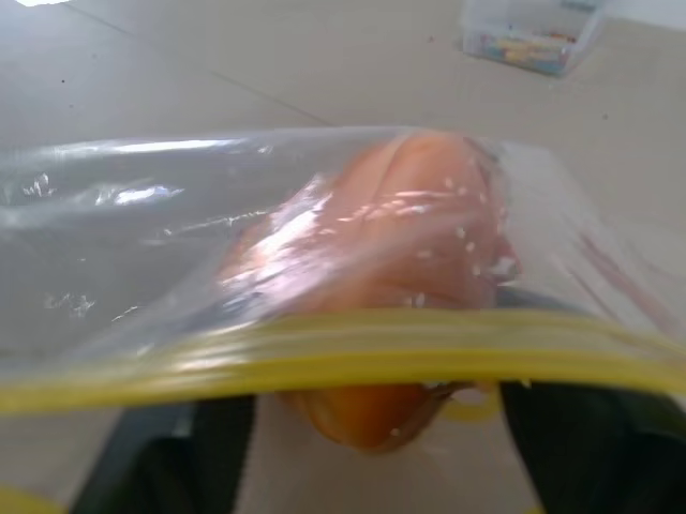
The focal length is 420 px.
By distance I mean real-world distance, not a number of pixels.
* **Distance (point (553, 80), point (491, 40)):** 2 inches
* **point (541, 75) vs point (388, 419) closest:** point (388, 419)
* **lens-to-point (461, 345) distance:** 3 inches
